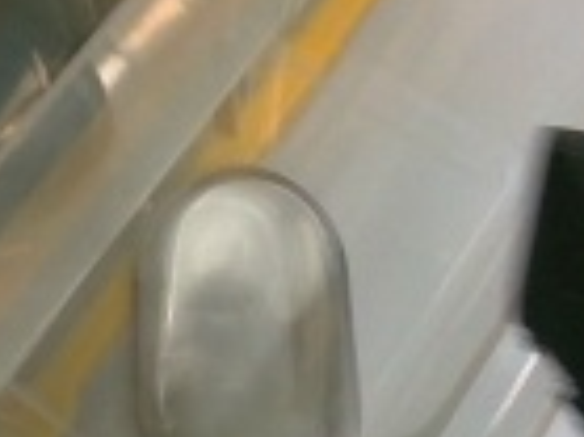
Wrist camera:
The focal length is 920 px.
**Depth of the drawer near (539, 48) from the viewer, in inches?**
About 14.1 in.

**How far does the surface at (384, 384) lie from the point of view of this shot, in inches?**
Approximately 12.4 in.

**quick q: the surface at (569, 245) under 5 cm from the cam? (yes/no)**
no

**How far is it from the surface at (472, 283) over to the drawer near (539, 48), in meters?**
About 0.096 m, straight-line.

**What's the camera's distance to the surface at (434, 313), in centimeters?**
32.3 cm.

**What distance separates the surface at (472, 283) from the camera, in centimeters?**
Its depth is about 32.7 cm.

